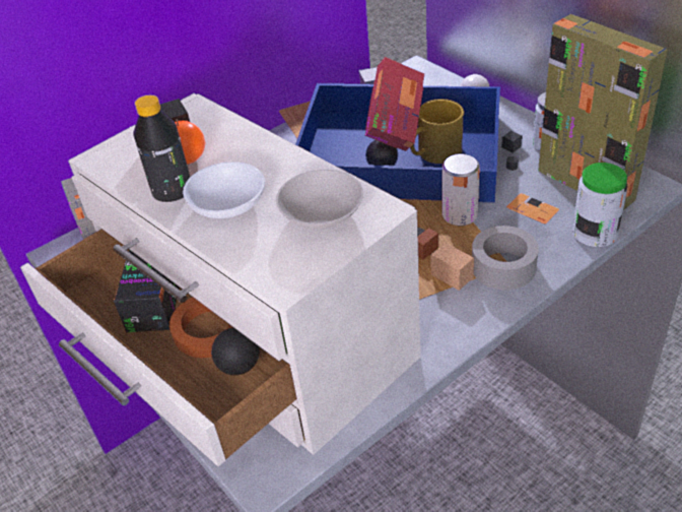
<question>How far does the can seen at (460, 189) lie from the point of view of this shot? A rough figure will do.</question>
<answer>About 1.4 m.</answer>
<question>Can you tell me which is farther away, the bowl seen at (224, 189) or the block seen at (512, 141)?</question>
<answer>The block.</answer>
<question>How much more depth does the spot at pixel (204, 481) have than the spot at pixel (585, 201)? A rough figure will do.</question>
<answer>About 0.8 m.</answer>
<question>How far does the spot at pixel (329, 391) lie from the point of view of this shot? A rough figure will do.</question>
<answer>About 1.1 m.</answer>
